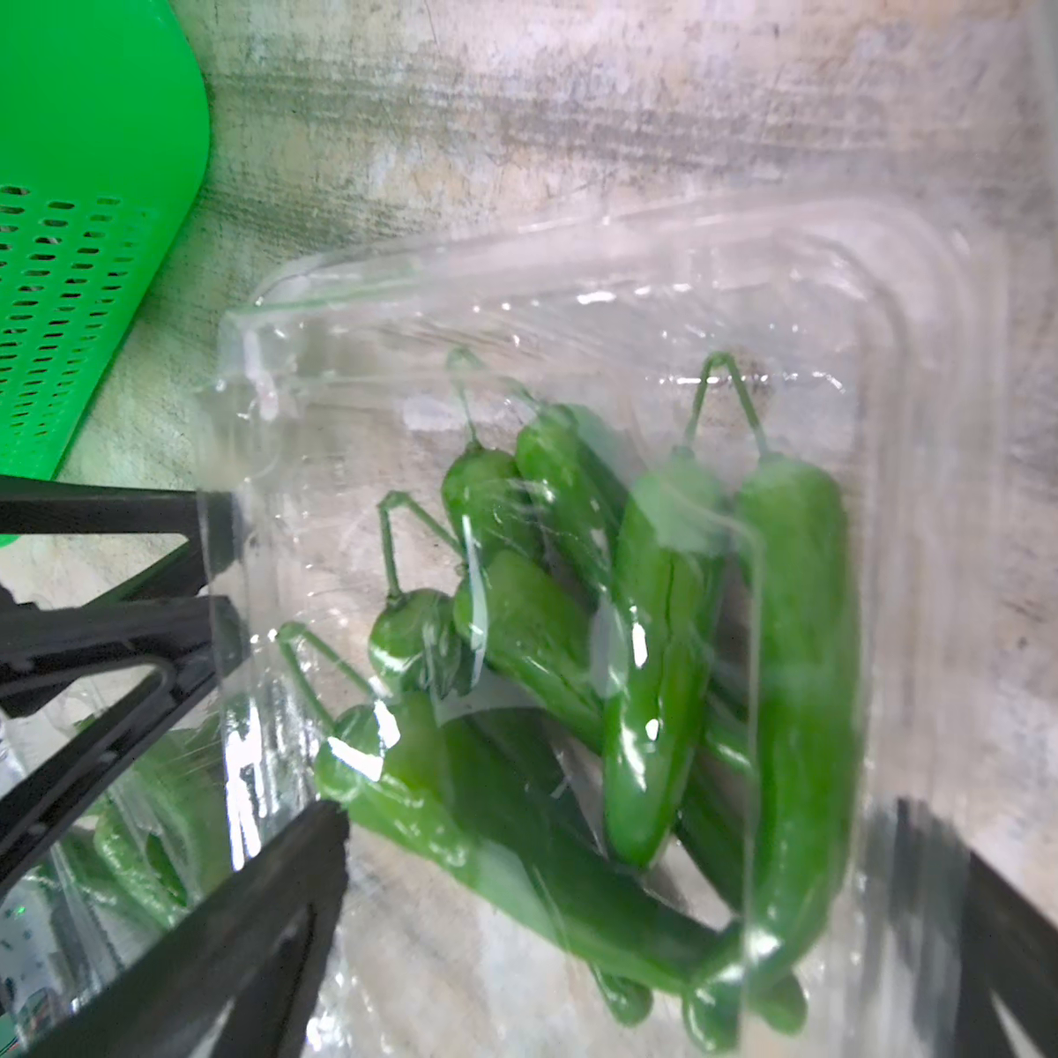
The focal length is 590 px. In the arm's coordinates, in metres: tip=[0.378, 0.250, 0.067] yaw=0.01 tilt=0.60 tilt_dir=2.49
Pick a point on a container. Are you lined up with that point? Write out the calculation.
Container: pixel (628, 644)
Where the gripper would land if lowered vertically: (642, 810)
Offset right in the image ≈ -0.003 m
Offset up in the image ≈ 0.028 m
Image right, in the arm's axes = (cos(yaw), sin(yaw)) = (cos(0.01), sin(0.01)) = (1.000, 0.010)
Image up, in the arm's axes = (-sin(yaw), cos(yaw)) = (-0.010, 1.000)
Move = offset right × image right + offset up × image up = -0.003 × (1.000, 0.010) + 0.028 × (-0.010, 1.000) = (-0.003, 0.028) m
New position = tip + move = (0.378, 0.250) + (-0.003, 0.028) = (0.375, 0.278) m
Distance to move = √((-0.003)² + 0.028²) = 0.028 m
Lined up (within 0.02 m)? 0.028 ≥ 0.02, so no
